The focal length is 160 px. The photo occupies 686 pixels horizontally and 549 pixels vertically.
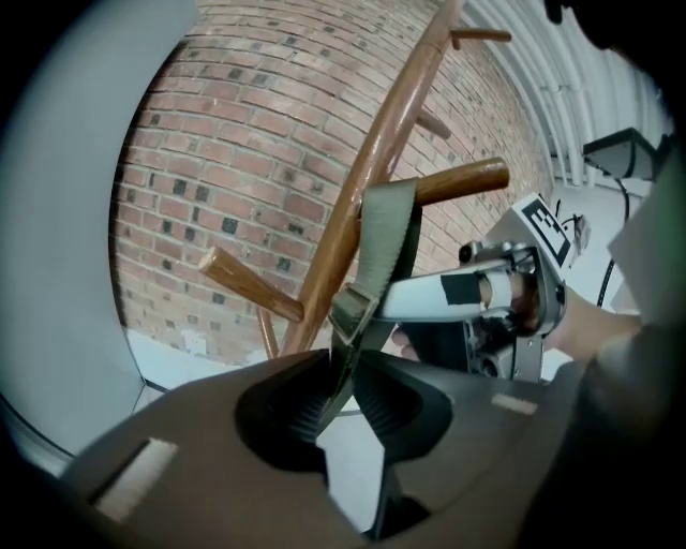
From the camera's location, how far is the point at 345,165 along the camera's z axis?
13.99 inches

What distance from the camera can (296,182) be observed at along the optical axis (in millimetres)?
344

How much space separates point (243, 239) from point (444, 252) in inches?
25.50

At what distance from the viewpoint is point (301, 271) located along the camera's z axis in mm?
434

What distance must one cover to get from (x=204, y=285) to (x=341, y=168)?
1.589ft

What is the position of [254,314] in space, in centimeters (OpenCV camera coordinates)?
(-27.5, 11.5, 44.6)

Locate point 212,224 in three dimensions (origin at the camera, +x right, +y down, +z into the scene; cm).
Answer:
(-32.6, -12.8, 32.3)

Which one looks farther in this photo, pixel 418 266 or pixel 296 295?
pixel 418 266

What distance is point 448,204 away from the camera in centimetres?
47.1

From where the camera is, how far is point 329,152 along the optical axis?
0.33m

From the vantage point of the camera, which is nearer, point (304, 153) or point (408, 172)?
point (304, 153)

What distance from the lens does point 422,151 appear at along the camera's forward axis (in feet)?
1.25

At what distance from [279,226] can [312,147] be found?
209 millimetres

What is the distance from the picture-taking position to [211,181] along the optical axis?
285 mm

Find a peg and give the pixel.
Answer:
(466,180)

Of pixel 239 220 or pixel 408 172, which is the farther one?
pixel 408 172

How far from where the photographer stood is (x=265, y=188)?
330 mm

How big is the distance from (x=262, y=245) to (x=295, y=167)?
0.20m
